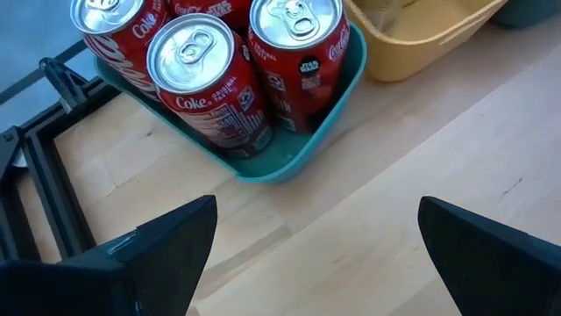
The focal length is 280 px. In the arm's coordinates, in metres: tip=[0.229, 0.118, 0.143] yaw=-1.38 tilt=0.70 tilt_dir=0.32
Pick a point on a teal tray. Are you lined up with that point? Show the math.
Teal tray: at (298, 158)
Where the gripper would land if lowered vertically: (314, 240)
Offset right in the picture ≈ -0.008 m
Offset up in the picture ≈ 0.045 m
Picture right, in the arm's axes = (cos(yaw), sin(yaw)) = (cos(-1.38), sin(-1.38)) = (0.190, -0.982)
Picture up, in the arm's axes = (-sin(yaw), cos(yaw)) = (0.982, 0.190)
Move = offset right × picture right + offset up × picture up = -0.008 × (0.190, -0.982) + 0.045 × (0.982, 0.190) = (0.043, 0.016) m
Target = tip + move = (0.229, 0.118) + (0.043, 0.016) = (0.272, 0.134) m
Length of the move = √(0.043² + 0.016²) = 0.046 m
Lined up (within 0.02 m)? 0.046 ≥ 0.02, so no
